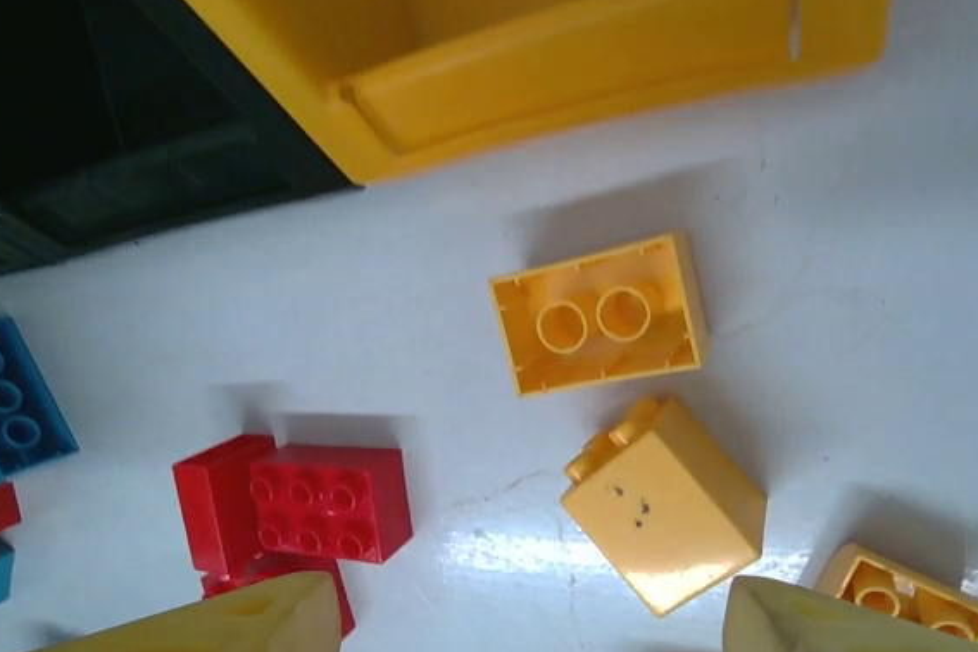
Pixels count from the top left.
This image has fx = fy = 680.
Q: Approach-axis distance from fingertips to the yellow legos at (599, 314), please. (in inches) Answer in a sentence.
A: The yellow legos at (599, 314) lies ahead of the gripper tips, along the gripper axis, by 3.3 in.
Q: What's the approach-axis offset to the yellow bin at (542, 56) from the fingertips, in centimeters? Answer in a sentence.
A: In the pointing direction, the distance still to close between the jaws and the yellow bin at (542, 56) is 8.1 cm.
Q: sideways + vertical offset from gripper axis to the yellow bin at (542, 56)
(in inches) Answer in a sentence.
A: To center the yellow bin at (542, 56) on the tool axis, the gripper moves 0.1 in to the right and 2.6 in up.
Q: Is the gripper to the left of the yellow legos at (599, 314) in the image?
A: Yes.
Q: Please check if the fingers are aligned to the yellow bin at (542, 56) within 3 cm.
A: No.
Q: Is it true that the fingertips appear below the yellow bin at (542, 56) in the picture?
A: Yes.
